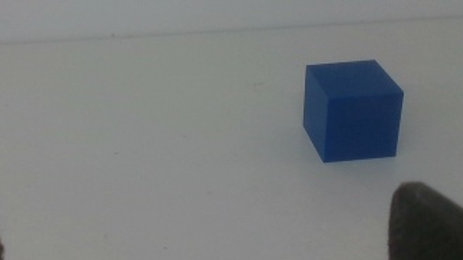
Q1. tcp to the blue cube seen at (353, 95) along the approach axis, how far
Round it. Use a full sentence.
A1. For the fingertips to be even with the blue cube seen at (353, 95), the arm must advance 29 cm.

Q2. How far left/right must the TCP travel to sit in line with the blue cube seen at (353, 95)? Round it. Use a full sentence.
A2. The left/right displacement of the blue cube seen at (353, 95) relative to the tool tip is 11 cm to the right.

